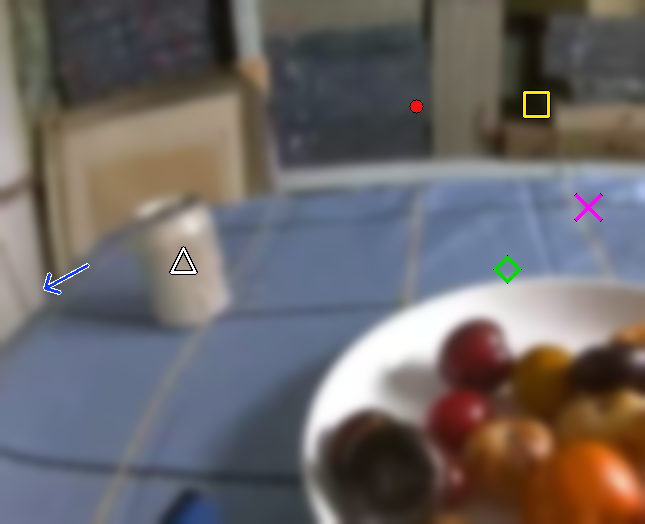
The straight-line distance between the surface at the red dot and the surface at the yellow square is 0.31m.
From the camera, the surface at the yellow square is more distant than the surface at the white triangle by 0.91m.
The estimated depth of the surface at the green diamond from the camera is 0.43m.
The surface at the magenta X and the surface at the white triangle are 0.38m apart.
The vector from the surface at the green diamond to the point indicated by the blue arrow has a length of 1.44m.
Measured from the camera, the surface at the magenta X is 0.51m away.
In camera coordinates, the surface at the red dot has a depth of 1.32m.
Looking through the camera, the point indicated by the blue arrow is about 1.51m away.
